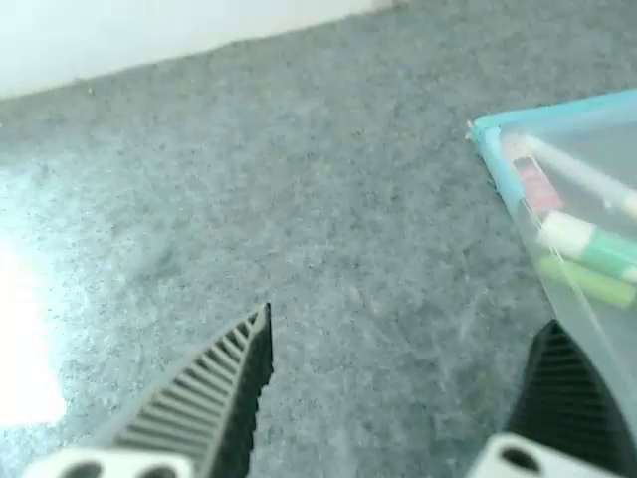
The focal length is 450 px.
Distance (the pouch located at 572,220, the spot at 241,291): 6.6 in
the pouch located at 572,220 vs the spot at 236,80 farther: the spot at 236,80
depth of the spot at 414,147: 10.7 in
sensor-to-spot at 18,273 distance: 10.2 in
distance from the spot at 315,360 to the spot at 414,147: 5.5 in
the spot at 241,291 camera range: 9.0 in
